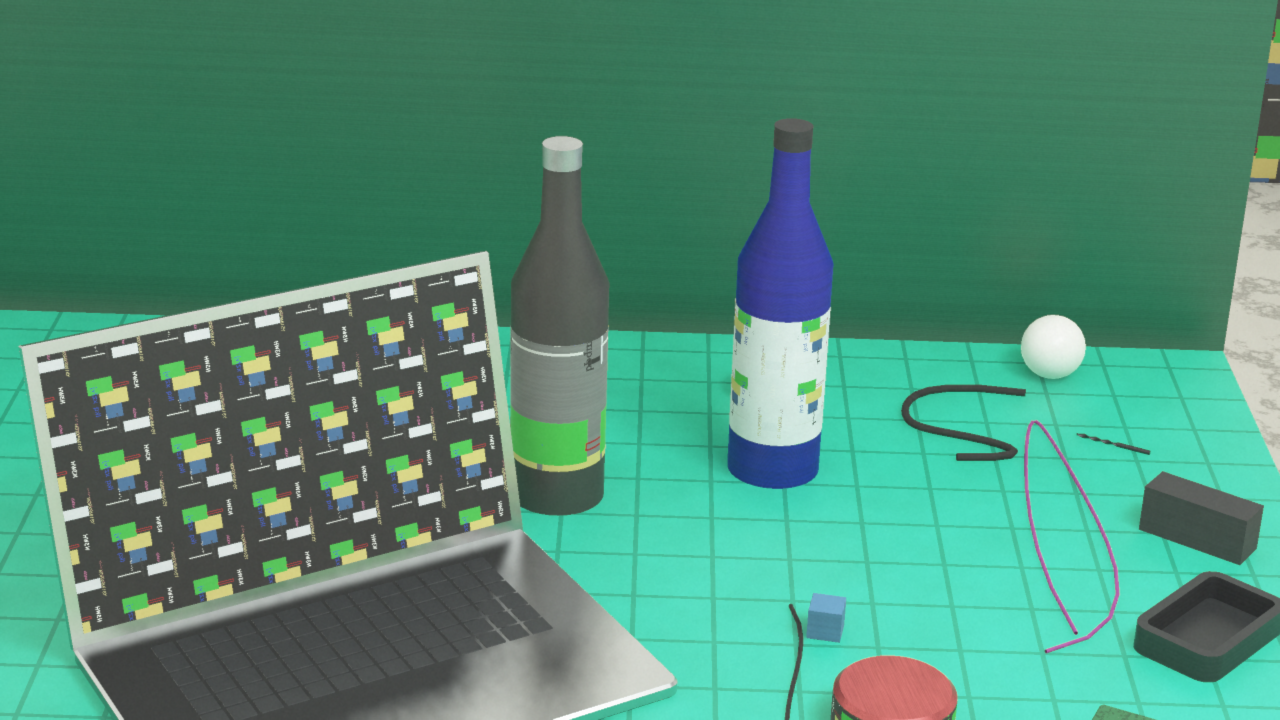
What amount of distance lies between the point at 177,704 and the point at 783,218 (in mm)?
596

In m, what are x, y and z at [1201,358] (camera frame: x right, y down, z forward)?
(0.514, -0.001, 2.176)

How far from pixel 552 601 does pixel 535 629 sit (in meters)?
0.04

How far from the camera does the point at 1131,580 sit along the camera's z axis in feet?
5.98

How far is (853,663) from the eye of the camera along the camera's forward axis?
1.65 metres

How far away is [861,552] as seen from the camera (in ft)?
6.07

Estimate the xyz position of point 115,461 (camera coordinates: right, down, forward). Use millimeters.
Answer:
(-369, 71, 1671)

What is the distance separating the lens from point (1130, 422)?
2058 millimetres

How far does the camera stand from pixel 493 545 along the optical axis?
5.967 ft

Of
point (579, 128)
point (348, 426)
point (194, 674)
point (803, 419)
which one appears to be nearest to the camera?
point (194, 674)

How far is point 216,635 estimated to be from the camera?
1.69 m

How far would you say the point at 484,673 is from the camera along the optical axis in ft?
5.46

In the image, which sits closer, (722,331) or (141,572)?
(141,572)

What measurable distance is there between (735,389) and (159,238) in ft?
2.00

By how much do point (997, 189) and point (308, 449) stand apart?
743mm

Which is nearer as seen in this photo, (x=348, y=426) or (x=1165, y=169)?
(x=348, y=426)

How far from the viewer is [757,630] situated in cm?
174.5
